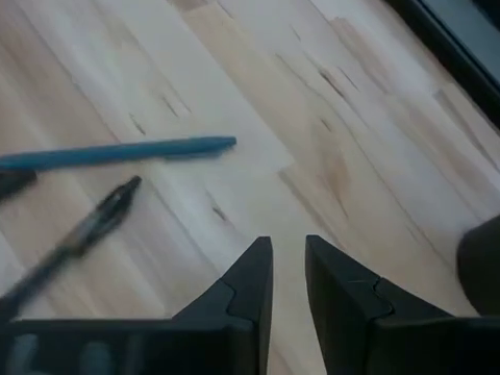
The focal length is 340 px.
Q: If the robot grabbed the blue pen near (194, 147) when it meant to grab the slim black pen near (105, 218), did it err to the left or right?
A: right
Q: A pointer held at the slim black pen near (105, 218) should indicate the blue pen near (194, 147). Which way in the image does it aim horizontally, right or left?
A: right
